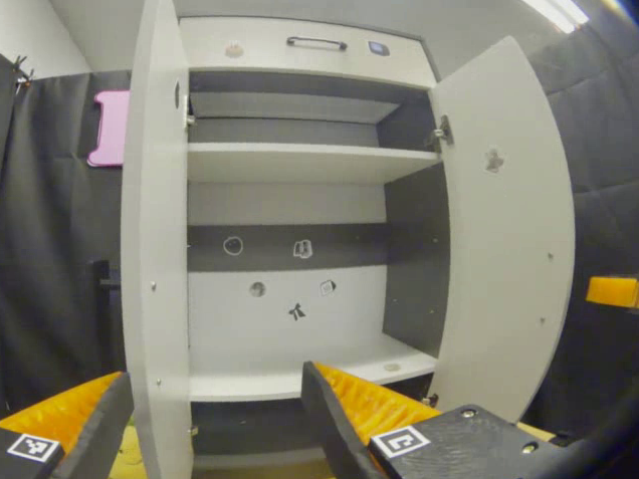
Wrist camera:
Of the surface at [318, 213] and the surface at [406, 76], the more distant from the viewpoint is the surface at [318, 213].
The cabinet @ [295, 150] sits 555 mm from the camera.
A straight line from the surface at [23, 81] to the cabinet @ [295, 150] would be 1126 mm long.
Weighing the surface at [378, 172] against the surface at [277, 41] for camera distance, the nearer is the surface at [277, 41].
The estimated depth of the surface at [447, 180] from the camera is 652 mm.
The surface at [5, 200] is at a depth of 608 mm.
The distance separating the surface at [277, 41] and the surface at [318, 213] is roughly 480 mm.
The camera sees the surface at [23, 81] at a depth of 663 mm.
